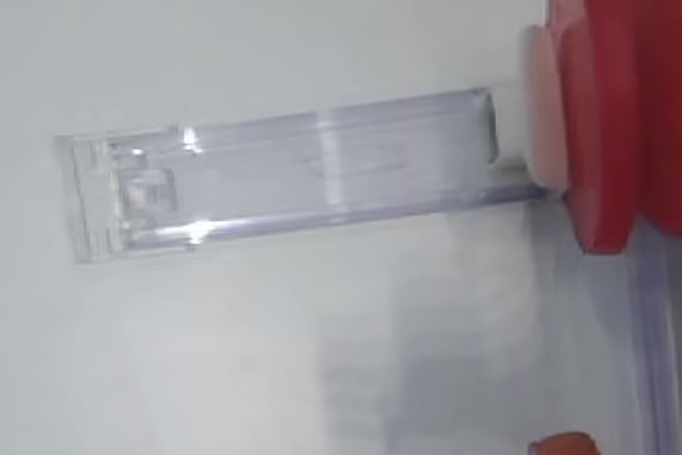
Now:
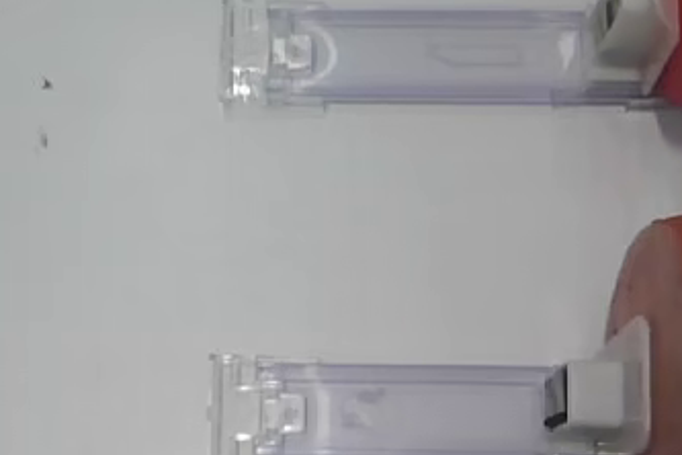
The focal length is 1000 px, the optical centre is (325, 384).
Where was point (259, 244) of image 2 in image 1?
[153, 418]
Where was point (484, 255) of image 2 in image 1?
[392, 397]
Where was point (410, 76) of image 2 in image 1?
[285, 201]
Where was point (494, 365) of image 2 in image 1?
out of view
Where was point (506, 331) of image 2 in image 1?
out of view
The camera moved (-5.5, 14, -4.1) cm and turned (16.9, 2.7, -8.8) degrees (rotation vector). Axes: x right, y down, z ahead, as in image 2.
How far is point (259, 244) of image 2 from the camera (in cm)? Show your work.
Match in image 1: (153, 418)
Lens distortion: small
Corrected for the turn = (153, 418) rotated by (-16.9, -2.7, 8.8) degrees = (67, 693)
Disparity in y = 693 - 244 = 449 px
Pixels from centre = 693 - 384 = 309 px
Depth = (focal length * move down - pixels from centre * move ahead) / disparity = (1000 * 14 - 309 * (-4.1)) / 449 = (14000 - (-1266.9)) / 449 = 15266.9 / 449 = 34.0 cm
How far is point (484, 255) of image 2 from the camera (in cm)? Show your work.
Match in image 1: (392, 397)
Lens distortion: small
Corrected for the turn = (392, 397) rotated by (-16.9, -2.7, 8.8) degrees = (320, 708)
Disparity in y = 708 - 255 = 453 px
Pixels from centre = 708 - 384 = 324 px
Depth = (focal length * move down - pixels from centre * move ahead) / disparity = (1000 * 14 - 324 * (-4.1)) / 453 = (14000 - (-1328.4)) / 453 = 15328.4 / 453 = 33.8 cm
